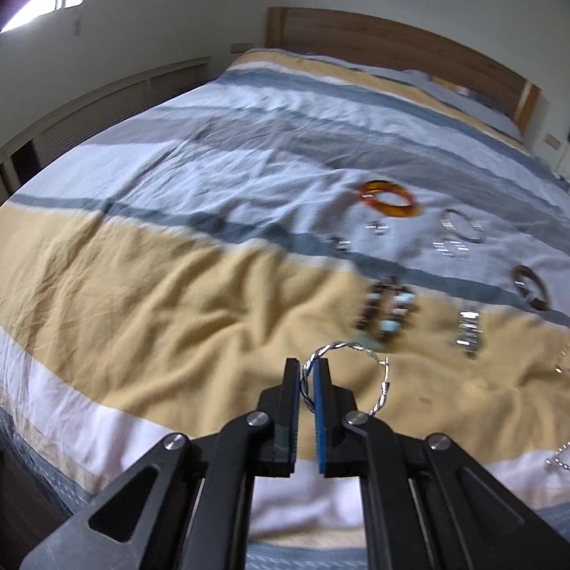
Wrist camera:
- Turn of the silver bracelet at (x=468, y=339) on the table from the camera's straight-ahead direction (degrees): 25
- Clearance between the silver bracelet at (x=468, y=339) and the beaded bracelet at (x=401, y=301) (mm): 54
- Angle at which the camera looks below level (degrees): 52
